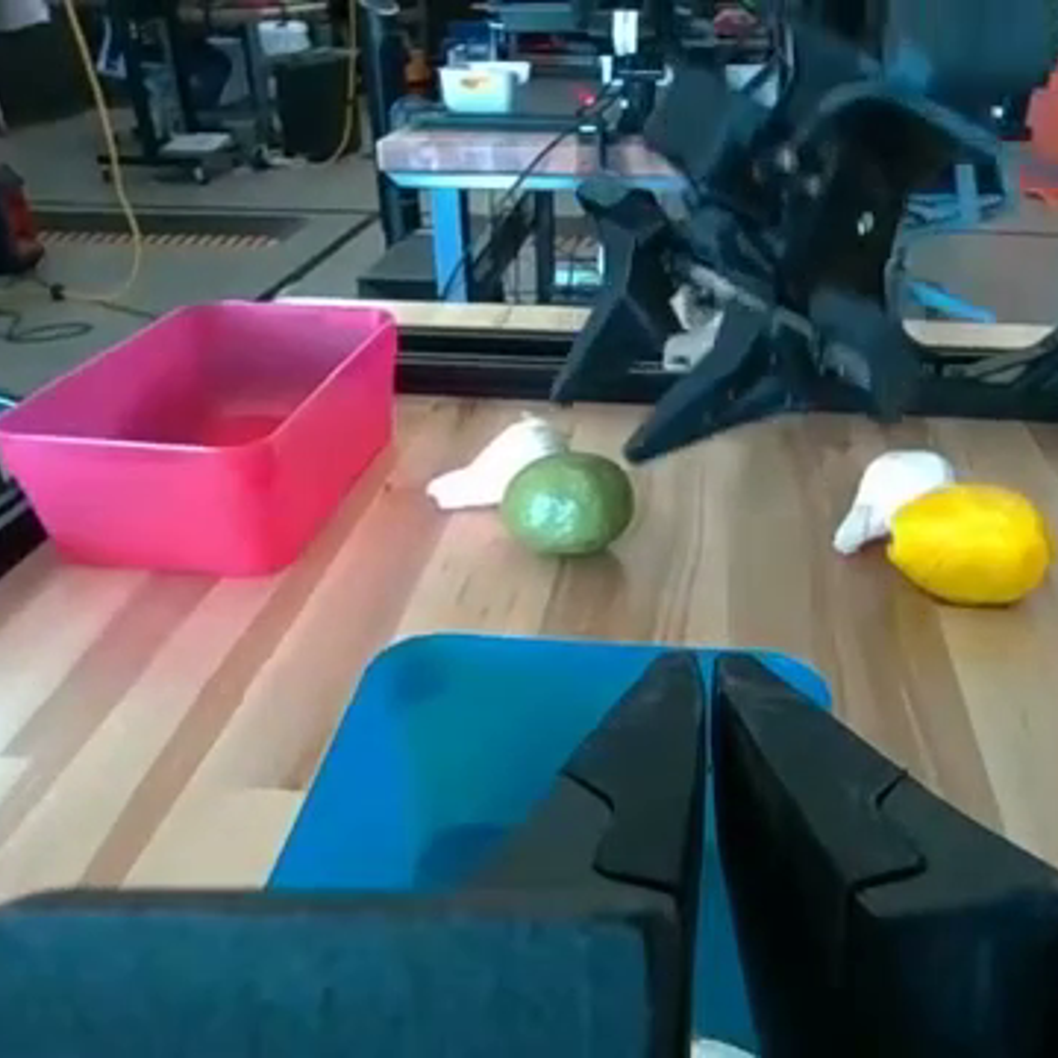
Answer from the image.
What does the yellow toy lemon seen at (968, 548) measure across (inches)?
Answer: 2.5 in
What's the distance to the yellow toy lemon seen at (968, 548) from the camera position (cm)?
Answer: 38.8 cm
